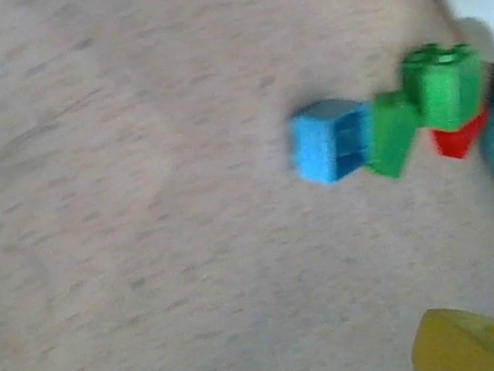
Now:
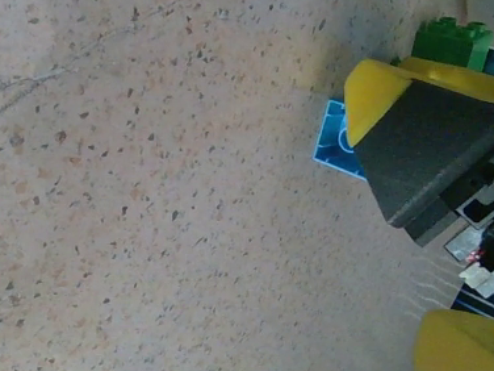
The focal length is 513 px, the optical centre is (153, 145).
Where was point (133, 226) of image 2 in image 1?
[93, 299]
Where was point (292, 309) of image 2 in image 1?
[319, 361]
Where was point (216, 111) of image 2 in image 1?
[161, 181]
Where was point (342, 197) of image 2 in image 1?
[351, 239]
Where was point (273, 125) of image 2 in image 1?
[237, 183]
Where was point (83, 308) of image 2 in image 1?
out of view
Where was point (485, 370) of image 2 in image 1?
on the gripper
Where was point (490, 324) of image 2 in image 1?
on the gripper
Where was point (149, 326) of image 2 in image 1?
out of view
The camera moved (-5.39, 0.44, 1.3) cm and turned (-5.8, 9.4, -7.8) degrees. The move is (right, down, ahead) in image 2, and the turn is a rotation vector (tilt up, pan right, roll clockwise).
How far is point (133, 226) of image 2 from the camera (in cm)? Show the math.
In image 1: (93, 299)
Lens distortion: small
With the camera's turn undone = (93, 299) rotated by (5.8, -9.4, 7.8) degrees = (-9, 233)
Parallax in x = -9 - 133 = -142 px
Pixels from centre = -9 - 153 = -162 px
Depth = (focal length × move right - pixels from centre × move ahead) / parallax = (513 × (-5.39) - (-162) × 1.3) / (-142) = (-2765.07 - (-210.6)) / (-142) = -2554.47 / (-142) = 18.0 cm
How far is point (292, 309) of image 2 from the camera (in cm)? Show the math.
In image 1: (319, 361)
Lens distortion: small
With the camera's turn undone = (319, 361) rotated by (5.8, -9.4, 7.8) degrees = (201, 310)
Parallax in x = 201 - 292 = -91 px
Pixels from centre = 201 - 153 = 48 px
Depth = (focal length × move right - pixels from centre × move ahead) / parallax = (513 × (-5.39) - 48 × 1.3) / (-91) = (-2765.07 - 62.4) / (-91) = -2827.47 / (-91) = 31.1 cm
